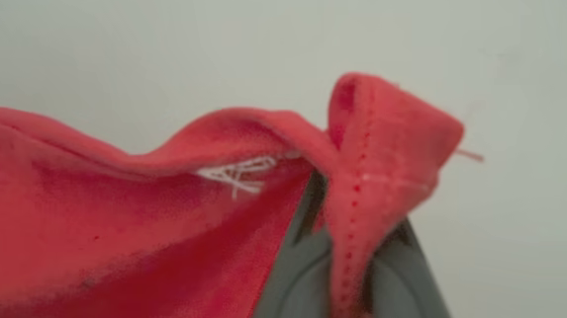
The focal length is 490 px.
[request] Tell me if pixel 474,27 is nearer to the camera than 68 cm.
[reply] Yes.
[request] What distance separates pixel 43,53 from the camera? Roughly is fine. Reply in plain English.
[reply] Close to 47 cm.
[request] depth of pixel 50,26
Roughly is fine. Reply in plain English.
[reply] The camera is 46 cm from pixel 50,26.
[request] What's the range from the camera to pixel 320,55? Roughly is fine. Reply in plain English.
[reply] About 35 cm.
